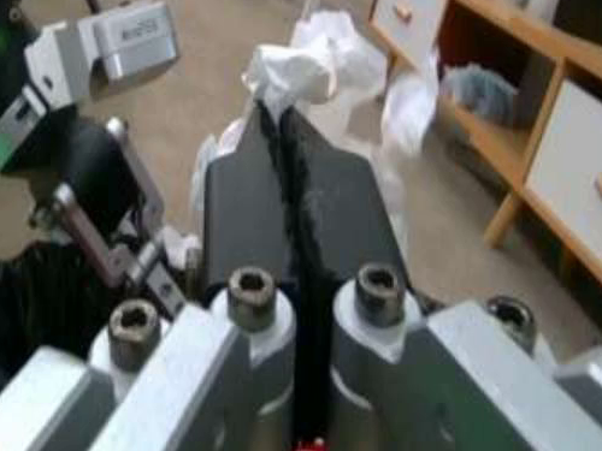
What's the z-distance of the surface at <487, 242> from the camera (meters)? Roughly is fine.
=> It's about 1.5 m away.
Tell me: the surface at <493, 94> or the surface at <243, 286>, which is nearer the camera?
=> Closer: the surface at <243, 286>
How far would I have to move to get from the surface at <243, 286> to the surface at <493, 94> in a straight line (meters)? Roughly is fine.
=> It's about 1.6 m.
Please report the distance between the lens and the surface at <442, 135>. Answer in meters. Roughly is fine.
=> Depth: 2.0 m.
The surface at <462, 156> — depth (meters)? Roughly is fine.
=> About 1.9 m.
